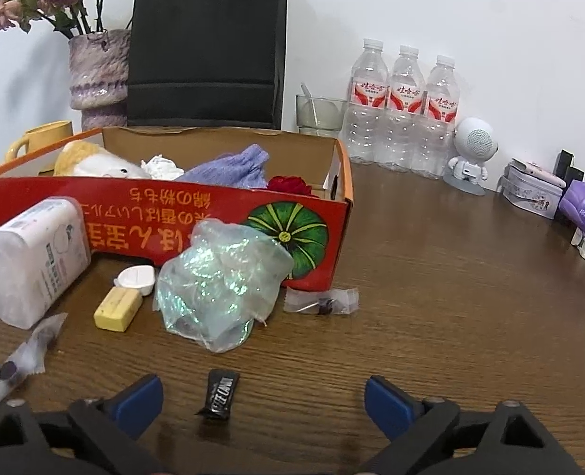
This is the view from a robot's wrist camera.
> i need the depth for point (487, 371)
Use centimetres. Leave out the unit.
19.3
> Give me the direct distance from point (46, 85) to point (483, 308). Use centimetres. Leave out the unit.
93.4
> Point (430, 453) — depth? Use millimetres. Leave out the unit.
62
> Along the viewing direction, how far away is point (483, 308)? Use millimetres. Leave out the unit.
256
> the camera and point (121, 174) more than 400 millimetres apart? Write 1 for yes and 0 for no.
0
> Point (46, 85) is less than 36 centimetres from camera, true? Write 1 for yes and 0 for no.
0
